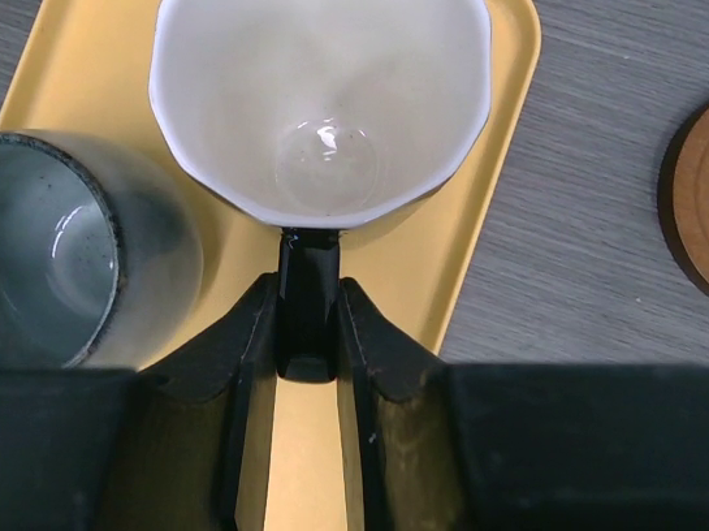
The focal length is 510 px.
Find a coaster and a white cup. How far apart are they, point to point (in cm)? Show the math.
Coaster: pixel (699, 178), depth ≈ 21.9 cm
White cup: pixel (319, 87), depth ≈ 15.9 cm
Difference in the image plane ≈ 16.7 cm
Depth difference = 21.9 − 15.9 = 6.0 cm
Total distance = √(difference in the image plane² + depth difference²) = √(16.7² + 6.0²) = 17.7 cm
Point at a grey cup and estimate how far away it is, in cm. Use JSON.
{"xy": [53, 251], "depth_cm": 22.7}
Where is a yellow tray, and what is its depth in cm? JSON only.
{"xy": [80, 81], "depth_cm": 24.3}
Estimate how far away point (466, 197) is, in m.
0.229
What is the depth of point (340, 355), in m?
0.086
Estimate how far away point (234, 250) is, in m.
0.235
